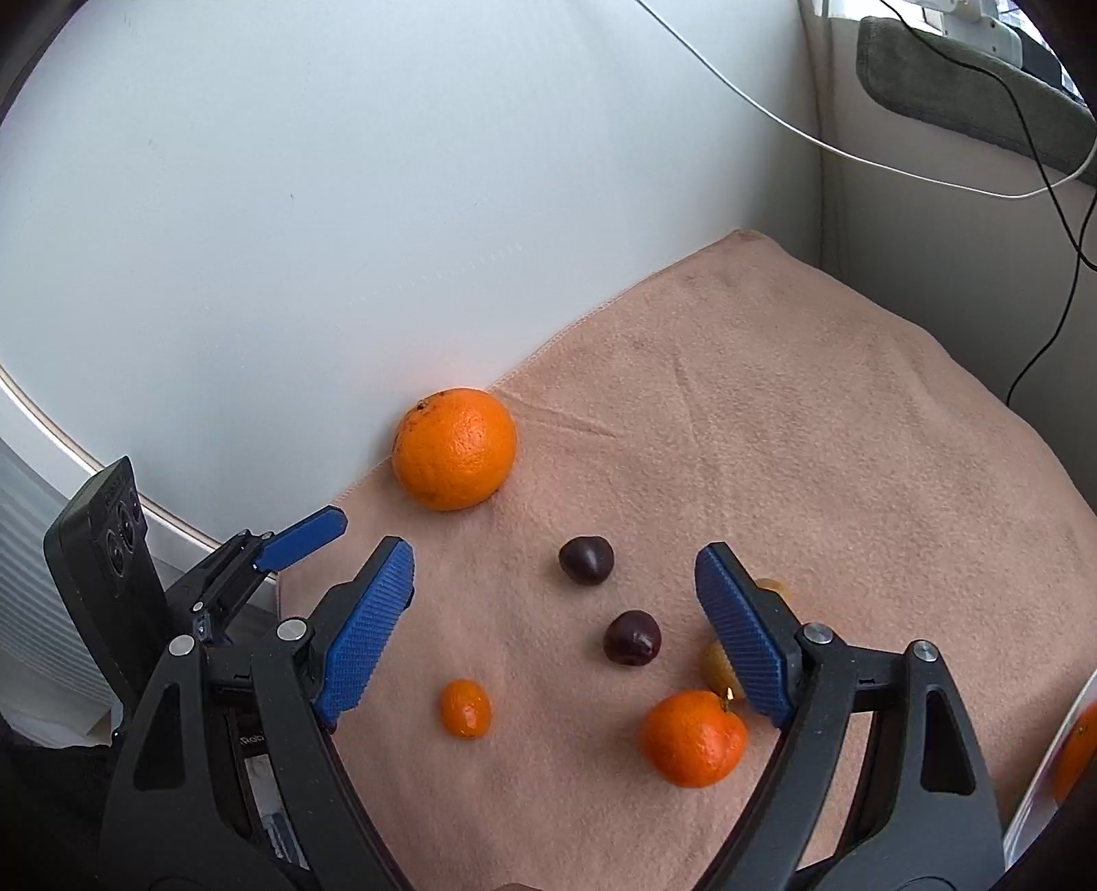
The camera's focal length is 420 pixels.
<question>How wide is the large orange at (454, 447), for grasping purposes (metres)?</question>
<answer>0.071 m.</answer>
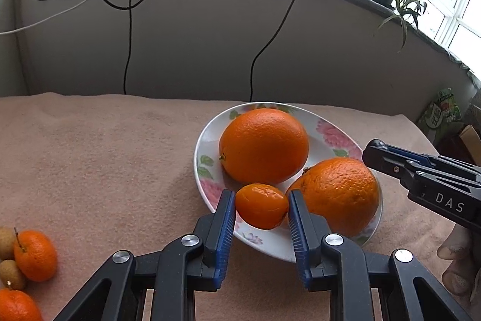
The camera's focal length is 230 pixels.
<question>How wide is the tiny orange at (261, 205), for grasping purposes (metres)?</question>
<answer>0.027 m.</answer>
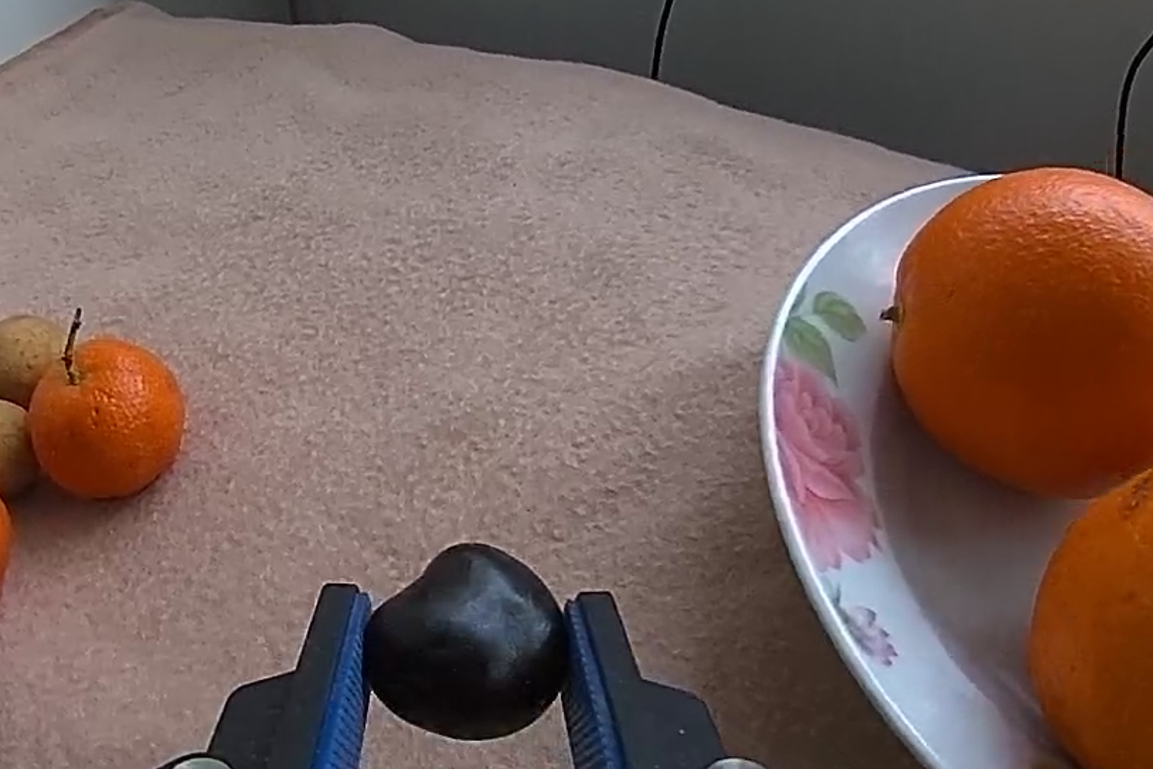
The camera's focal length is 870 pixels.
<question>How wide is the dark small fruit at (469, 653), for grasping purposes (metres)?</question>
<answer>0.027 m.</answer>
